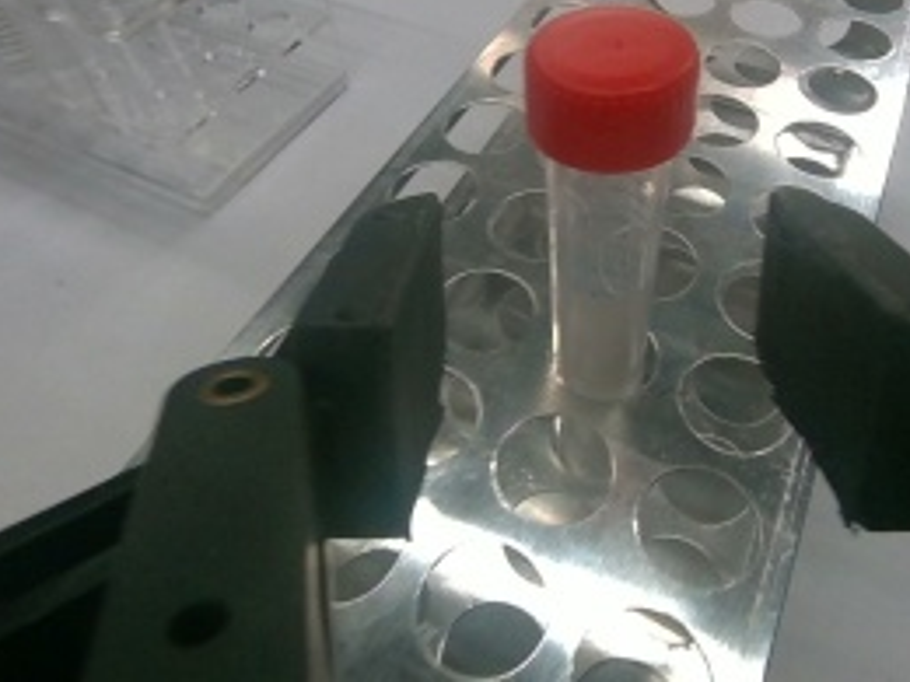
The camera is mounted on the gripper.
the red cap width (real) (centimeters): 2
